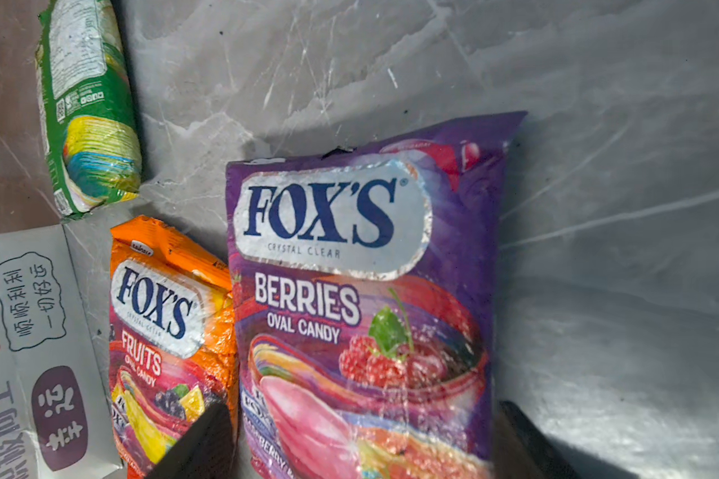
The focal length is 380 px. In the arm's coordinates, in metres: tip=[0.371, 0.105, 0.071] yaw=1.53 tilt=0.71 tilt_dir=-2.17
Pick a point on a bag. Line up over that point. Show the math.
Bag: pixel (363, 240)
Where the gripper would land: (400, 380)
Error right in the picture ≈ -0.014 m
Error up in the picture ≈ 0.036 m
Picture right, in the arm's axes = (cos(yaw), sin(yaw)) = (cos(1.53), sin(1.53)) = (0.041, 0.999)
Picture up, in the arm's axes = (-sin(yaw), cos(yaw)) = (-0.999, 0.041)
Move = error right × picture right + error up × picture up = -0.014 × (0.041, 0.999) + 0.036 × (-0.999, 0.041) = (-0.037, -0.013) m
Goal = tip + move = (0.371, 0.105) + (-0.037, -0.013) = (0.334, 0.092) m
Length of the move = √((-0.037)² + (-0.013)²) = 0.039 m
Lined up before the move (within 0.02 m)? 0.039 ≥ 0.02, so no
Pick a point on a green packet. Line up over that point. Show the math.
Green packet: pixel (85, 97)
Where the gripper would land: (400, 380)
Error right in the picture ≈ -0.223 m
Error up in the picture ≈ 0.096 m
Picture right, in the arm's axes = (cos(yaw), sin(yaw)) = (cos(1.53), sin(1.53)) = (0.041, 0.999)
Picture up, in the arm's axes = (-sin(yaw), cos(yaw)) = (-0.999, 0.041)
Move = error right × picture right + error up × picture up = -0.223 × (0.041, 0.999) + 0.096 × (-0.999, 0.041) = (-0.105, -0.219) m
Goal = tip + move = (0.371, 0.105) + (-0.105, -0.219) = (0.266, -0.114) m
Length of the move = √((-0.105)² + (-0.219)²) = 0.243 m
Lined up before the move (within 0.02 m)? 0.243 ≥ 0.02, so no
